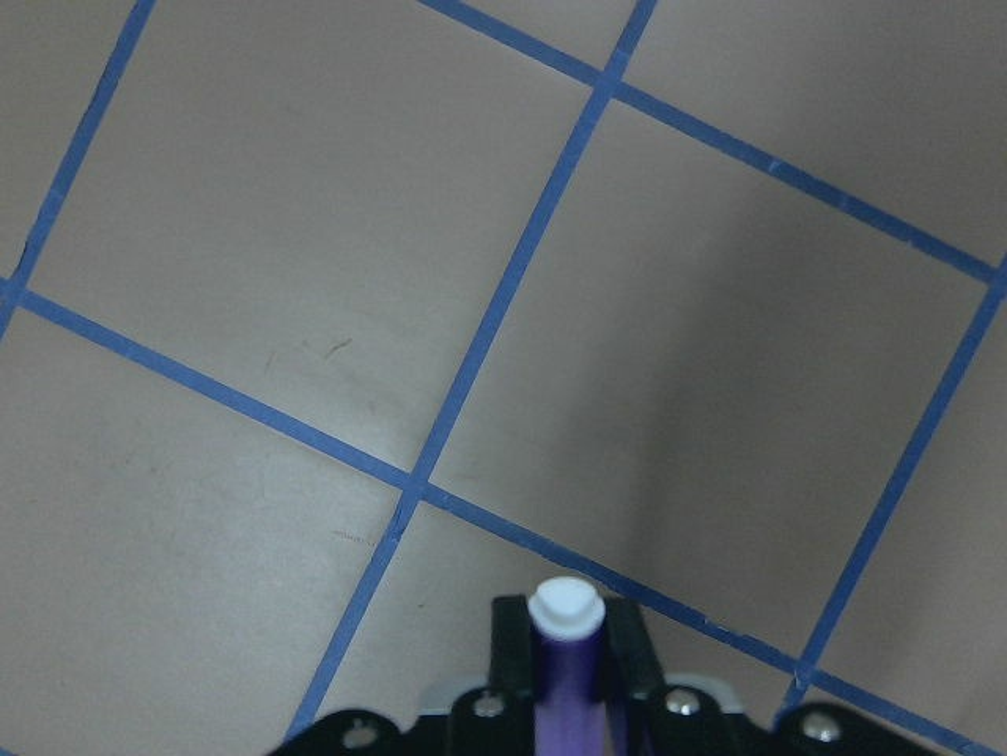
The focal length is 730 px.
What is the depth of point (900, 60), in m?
0.392
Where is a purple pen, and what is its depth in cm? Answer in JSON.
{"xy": [564, 607], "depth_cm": 14.7}
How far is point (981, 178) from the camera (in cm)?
39.5
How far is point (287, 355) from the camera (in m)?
0.398
